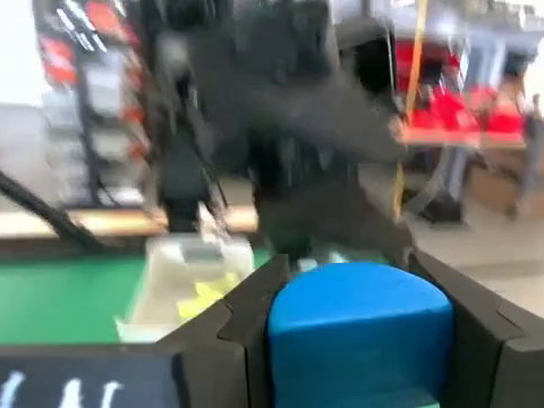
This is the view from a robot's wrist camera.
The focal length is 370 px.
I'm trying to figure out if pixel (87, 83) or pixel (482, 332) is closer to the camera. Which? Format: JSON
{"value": "pixel (482, 332)"}
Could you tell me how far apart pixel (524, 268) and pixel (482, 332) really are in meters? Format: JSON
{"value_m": 2.86}
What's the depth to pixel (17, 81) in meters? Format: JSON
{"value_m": 3.97}
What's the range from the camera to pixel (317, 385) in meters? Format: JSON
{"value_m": 0.07}
